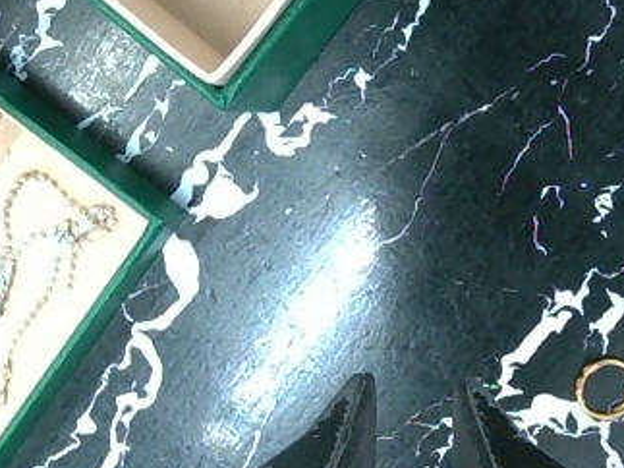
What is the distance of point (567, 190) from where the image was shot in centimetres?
24.1

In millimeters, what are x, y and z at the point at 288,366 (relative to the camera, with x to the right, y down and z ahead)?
(-8, 46, 265)

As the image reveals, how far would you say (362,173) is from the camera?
25.1 cm

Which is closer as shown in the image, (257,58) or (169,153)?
(257,58)

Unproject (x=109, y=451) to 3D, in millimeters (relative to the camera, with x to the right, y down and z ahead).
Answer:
(-73, 79, 280)

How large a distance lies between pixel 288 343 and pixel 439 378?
0.175 ft

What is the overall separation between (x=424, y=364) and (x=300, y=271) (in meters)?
0.053

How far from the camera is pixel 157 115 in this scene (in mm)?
259

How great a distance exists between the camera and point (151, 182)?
263 mm

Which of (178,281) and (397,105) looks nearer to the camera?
(397,105)

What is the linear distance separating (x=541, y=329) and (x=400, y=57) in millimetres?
101

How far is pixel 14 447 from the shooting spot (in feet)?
0.912

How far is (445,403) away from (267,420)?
0.063 m

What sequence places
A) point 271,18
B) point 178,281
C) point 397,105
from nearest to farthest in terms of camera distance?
point 271,18 < point 397,105 < point 178,281

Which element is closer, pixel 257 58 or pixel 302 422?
pixel 302 422

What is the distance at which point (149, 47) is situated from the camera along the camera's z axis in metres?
0.197

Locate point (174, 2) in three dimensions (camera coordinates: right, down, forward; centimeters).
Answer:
(-4.1, -7.1, 24.7)

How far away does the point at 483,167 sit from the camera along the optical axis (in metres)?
0.244

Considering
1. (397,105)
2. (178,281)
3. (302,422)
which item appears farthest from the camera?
(178,281)

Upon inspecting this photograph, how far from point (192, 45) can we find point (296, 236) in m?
0.071

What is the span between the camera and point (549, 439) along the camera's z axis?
10.2 centimetres

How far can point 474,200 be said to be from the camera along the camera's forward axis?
0.246 m

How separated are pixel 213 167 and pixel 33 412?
104 millimetres
